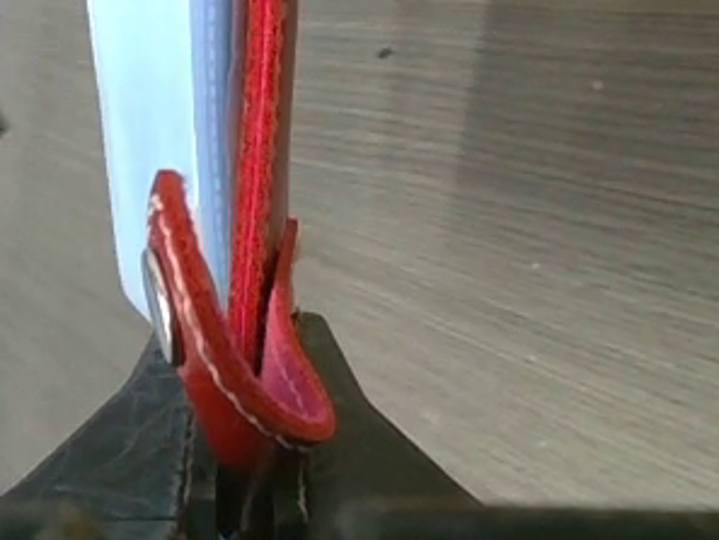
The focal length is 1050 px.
- I'd like to know which is nearer the camera: pixel (712, 451) or pixel (468, 386).
- pixel (712, 451)
- I'd like to know which is nearer the camera: pixel (114, 289) or pixel (591, 168).
- pixel (591, 168)
- I'd like to know which is nearer the camera: pixel (303, 456) or pixel (587, 320).
- pixel (303, 456)
